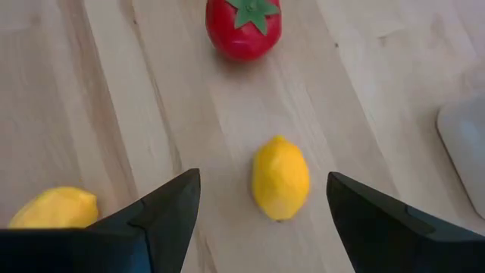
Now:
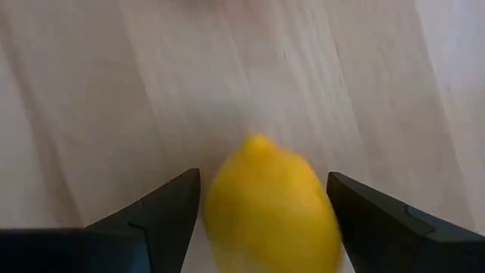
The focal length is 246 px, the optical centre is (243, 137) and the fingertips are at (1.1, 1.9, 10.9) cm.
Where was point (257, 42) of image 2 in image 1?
[270, 96]
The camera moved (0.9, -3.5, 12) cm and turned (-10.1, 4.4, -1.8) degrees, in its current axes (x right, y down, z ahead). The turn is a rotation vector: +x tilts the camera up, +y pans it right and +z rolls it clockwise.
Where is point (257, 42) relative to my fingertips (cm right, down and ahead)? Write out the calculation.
Same point in image 1: (270, 96)
Lens distortion: small
Corrected for the turn = (270, 96) rotated by (10.1, -4.4, 1.8) degrees = (254, 51)
Shift in y = 51 - 42 = 9 px, too small to triangulate
Estimated depth: about 11.5 cm
Right of the camera = (x - centre x) * depth / focal length = (257 - 243) * 11.5 / 246 = 0.7 cm
Down from the camera = (y - centre y) * depth / focal length = (42 - 137) * 11.5 / 246 = -4.4 cm
From the fingertips = (right, down, depth) - fingertips = (0.7, -4.4, 11.5) - (1.1, 1.9, 10.9) = (-0.4, -6.3, 0.6) cm
Would the fingertips close on that exact spot? no
